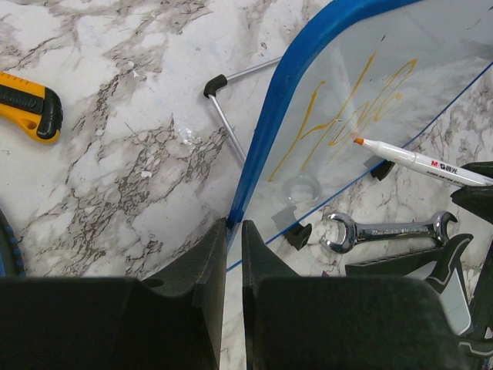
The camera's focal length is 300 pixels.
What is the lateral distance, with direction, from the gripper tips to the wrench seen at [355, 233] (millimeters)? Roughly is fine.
right 118 mm
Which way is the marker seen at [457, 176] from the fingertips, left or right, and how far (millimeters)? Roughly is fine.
right 121 mm
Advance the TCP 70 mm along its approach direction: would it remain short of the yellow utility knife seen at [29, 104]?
yes
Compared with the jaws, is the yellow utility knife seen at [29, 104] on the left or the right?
left
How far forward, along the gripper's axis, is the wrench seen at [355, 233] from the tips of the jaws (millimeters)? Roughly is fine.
85 mm
